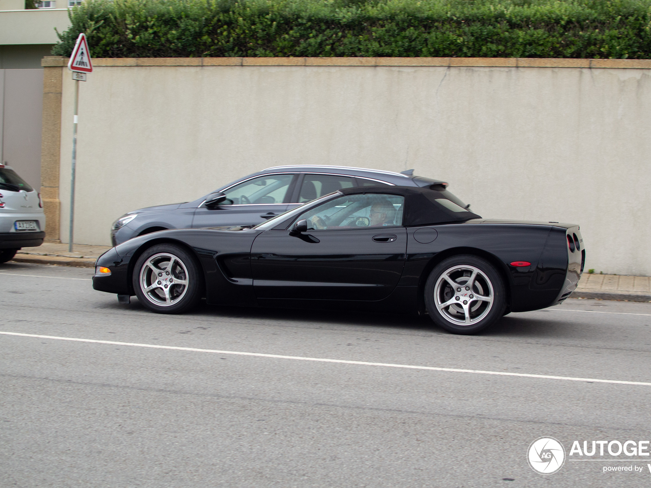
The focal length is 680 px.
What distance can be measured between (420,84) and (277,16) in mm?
3178

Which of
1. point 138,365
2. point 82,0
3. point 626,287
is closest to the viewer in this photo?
point 138,365

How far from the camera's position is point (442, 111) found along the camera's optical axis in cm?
1185

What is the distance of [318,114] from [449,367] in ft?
26.6

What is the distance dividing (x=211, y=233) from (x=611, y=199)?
7391 millimetres

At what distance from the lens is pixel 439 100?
11854 mm

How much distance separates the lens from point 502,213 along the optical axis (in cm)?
1170

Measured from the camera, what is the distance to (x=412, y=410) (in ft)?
13.6

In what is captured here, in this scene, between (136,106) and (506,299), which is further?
(136,106)

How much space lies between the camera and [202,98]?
1308 centimetres

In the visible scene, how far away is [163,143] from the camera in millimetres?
13321

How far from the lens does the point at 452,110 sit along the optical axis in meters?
11.8

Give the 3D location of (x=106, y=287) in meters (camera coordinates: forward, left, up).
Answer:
(7.13, 2.28, -0.45)

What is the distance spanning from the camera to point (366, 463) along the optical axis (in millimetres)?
3350

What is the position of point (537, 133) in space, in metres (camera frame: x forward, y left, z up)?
(11.50, -3.61, 1.88)

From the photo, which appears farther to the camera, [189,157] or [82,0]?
[82,0]

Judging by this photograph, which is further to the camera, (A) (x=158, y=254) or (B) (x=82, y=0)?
(B) (x=82, y=0)

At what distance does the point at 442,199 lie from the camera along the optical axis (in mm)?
6791

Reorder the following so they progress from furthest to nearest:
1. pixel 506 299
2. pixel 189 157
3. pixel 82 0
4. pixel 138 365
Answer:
pixel 82 0
pixel 189 157
pixel 506 299
pixel 138 365

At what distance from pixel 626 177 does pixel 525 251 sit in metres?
6.15

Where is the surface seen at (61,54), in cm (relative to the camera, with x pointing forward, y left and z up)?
(1407, 542, 389)

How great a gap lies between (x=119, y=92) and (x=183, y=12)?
6.63 ft

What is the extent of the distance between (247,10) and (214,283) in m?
8.14
